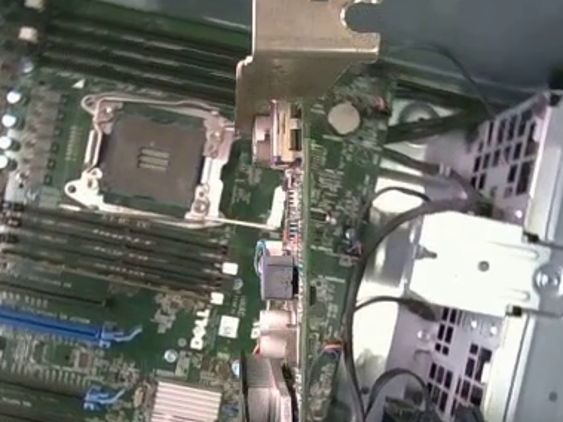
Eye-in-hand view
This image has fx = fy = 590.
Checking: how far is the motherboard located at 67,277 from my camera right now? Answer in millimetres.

roughly 363 mm

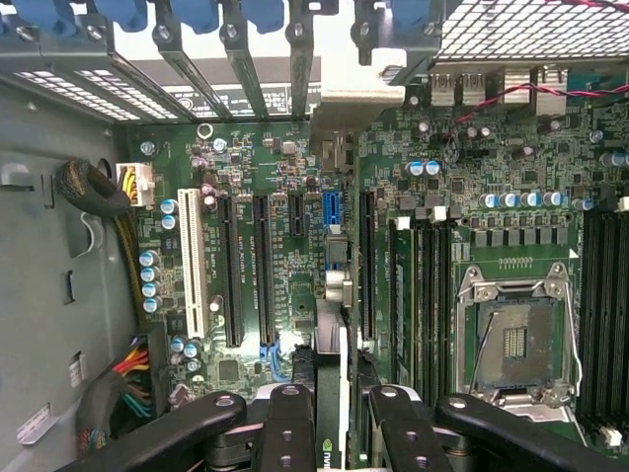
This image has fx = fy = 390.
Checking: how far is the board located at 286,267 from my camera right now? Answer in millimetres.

roughly 236 mm

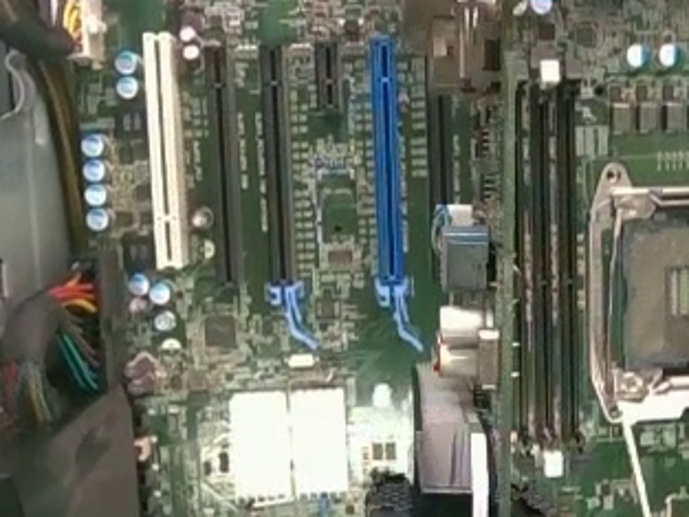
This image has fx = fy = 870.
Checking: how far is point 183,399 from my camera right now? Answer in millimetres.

roughly 345 mm

